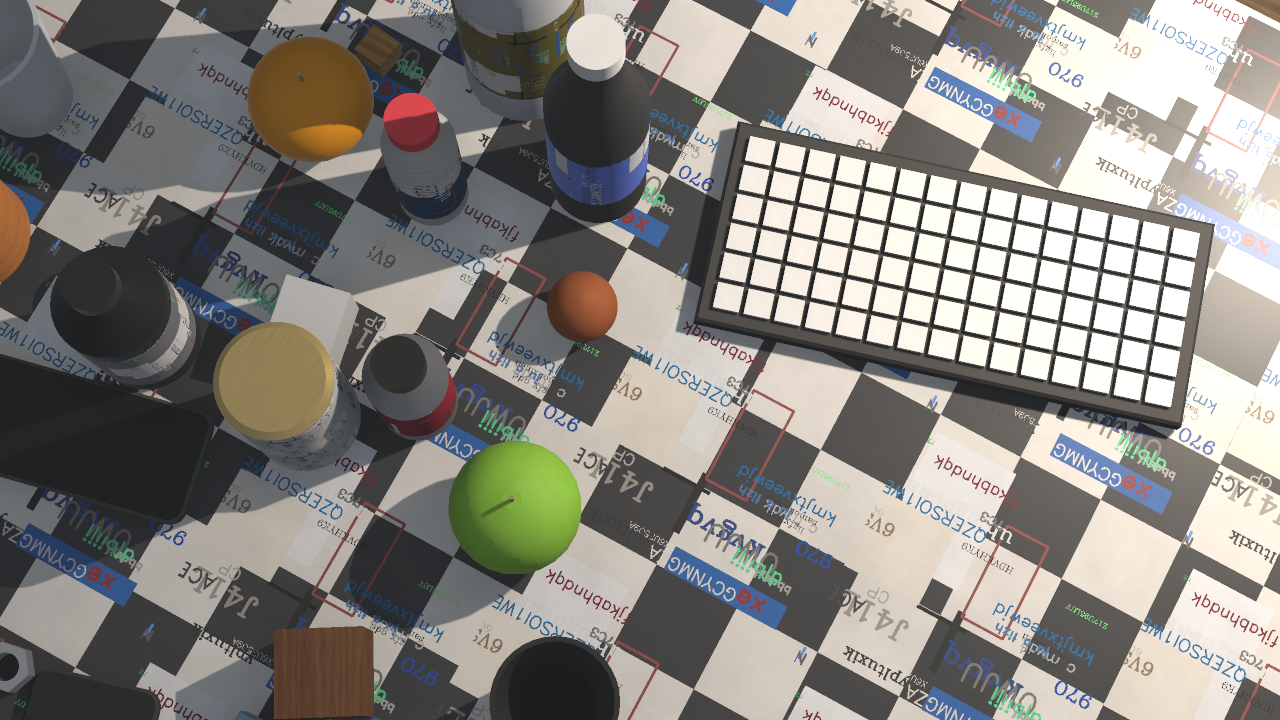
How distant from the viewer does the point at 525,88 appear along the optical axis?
1.138m

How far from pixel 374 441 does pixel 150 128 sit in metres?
0.245

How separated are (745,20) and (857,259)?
174 mm

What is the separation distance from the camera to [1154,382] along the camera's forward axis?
115.2 cm

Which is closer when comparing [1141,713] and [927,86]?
[1141,713]

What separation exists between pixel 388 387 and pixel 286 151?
19.1cm

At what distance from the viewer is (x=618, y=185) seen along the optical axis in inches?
43.88

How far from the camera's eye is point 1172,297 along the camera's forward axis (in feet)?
3.817

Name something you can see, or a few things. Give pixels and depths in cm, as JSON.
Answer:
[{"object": "bottle", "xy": [410, 386], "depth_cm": 104.3}]

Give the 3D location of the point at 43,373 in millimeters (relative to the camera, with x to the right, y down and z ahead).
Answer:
(-359, 8, 1151)

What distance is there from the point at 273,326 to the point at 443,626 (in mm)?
215

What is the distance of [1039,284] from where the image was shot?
45.81 inches

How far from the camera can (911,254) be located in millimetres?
1169

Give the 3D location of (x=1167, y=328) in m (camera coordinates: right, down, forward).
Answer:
(0.320, -0.019, 1.159)

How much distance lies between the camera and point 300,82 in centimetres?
112.6

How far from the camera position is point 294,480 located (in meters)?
1.149
